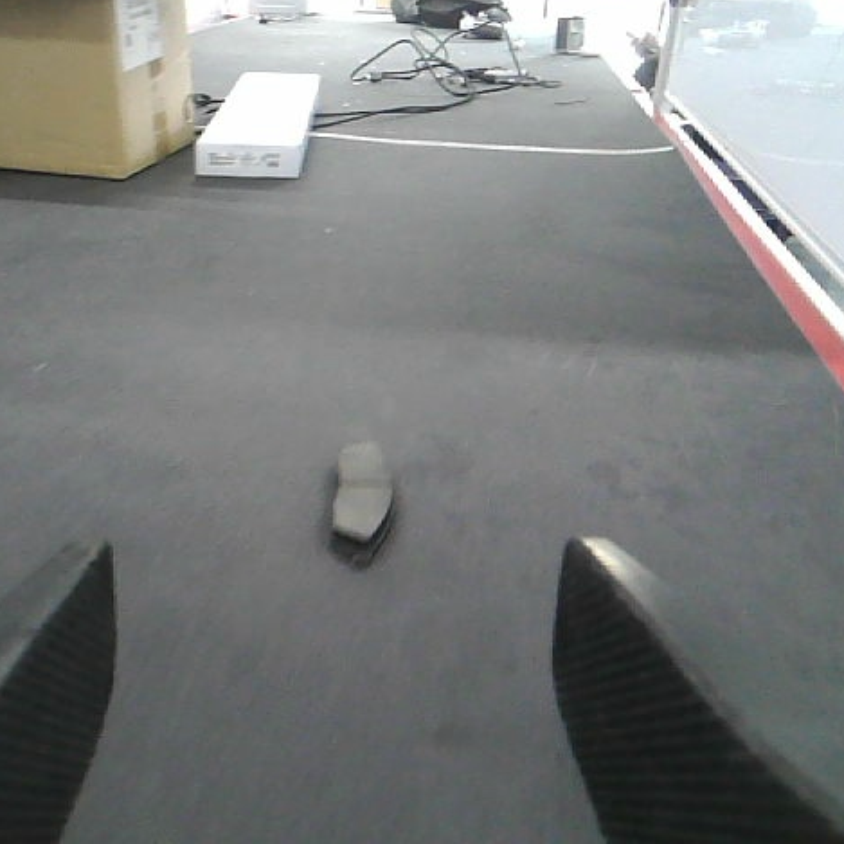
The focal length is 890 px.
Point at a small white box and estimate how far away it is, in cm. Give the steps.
Pixel: (256, 137)
Edges: (210, 123), (311, 126)
Apparent size = √((311 − 210)² + (126 − 123)²) = 101 px
Real size ≈ 14.8 cm
Distance = focal length × real size ÷ apparent size = 890 × 14.8 ÷ 101 = 130.4 cm
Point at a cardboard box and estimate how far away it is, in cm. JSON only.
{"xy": [11, 74], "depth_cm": 114.7}
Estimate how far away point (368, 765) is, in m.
0.38
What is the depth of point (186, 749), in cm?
38.0
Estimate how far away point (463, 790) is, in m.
0.37
